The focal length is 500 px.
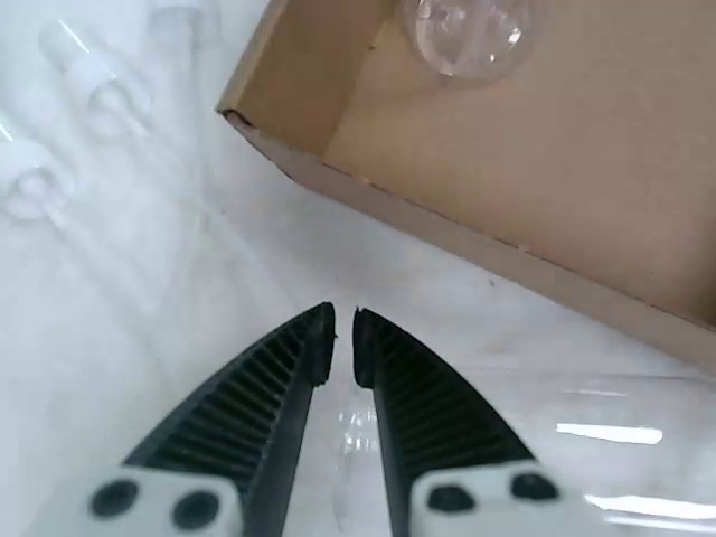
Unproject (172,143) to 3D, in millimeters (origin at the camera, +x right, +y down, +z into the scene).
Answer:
(-83, -53, 216)

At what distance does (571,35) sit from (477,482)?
187 millimetres

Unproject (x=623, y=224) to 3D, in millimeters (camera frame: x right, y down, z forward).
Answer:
(92, -16, 183)

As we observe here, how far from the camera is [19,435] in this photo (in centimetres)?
19.6

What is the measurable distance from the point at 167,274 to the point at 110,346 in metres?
0.035

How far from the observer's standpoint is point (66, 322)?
205mm

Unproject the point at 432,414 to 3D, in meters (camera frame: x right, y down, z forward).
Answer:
(0.013, 0.029, 0.100)

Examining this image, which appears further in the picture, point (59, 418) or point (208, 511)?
point (59, 418)

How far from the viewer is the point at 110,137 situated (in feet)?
0.728

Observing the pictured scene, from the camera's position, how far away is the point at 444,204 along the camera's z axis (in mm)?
195

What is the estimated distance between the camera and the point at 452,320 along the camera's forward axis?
0.581ft

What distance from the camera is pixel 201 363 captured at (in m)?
0.189

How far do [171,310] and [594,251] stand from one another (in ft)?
0.527

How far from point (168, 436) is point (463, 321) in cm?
11.2

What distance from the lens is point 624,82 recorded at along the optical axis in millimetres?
194

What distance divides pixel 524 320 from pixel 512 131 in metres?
0.076

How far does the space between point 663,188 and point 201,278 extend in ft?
0.578

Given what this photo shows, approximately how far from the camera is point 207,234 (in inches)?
7.99

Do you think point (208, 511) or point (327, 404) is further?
point (327, 404)

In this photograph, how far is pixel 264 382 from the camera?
107 millimetres
